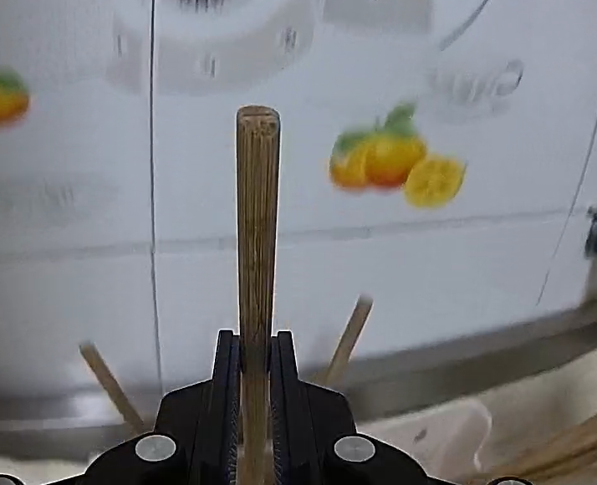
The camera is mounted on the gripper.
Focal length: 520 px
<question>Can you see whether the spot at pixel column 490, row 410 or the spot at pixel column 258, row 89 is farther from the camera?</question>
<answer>The spot at pixel column 490, row 410</answer>
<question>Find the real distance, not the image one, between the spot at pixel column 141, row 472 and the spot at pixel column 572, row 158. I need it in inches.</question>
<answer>About 15.2 in</answer>
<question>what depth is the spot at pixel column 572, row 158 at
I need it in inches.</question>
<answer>About 14.1 in</answer>
